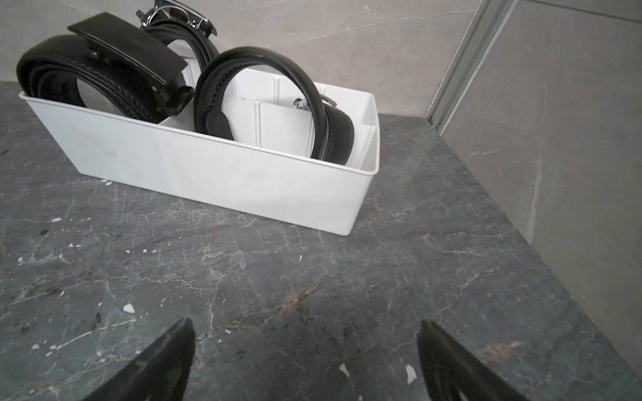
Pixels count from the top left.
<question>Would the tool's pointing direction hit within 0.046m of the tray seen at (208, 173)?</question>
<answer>No.</answer>
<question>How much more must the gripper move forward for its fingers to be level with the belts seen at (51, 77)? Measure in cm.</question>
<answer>13.8cm.</answer>
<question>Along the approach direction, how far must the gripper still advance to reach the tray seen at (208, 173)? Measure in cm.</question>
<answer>13.3cm.</answer>
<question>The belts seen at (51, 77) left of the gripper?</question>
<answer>Yes.</answer>
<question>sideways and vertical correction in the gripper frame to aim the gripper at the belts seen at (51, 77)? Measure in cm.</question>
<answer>Left: 20.9cm, then up: 9.1cm.</answer>
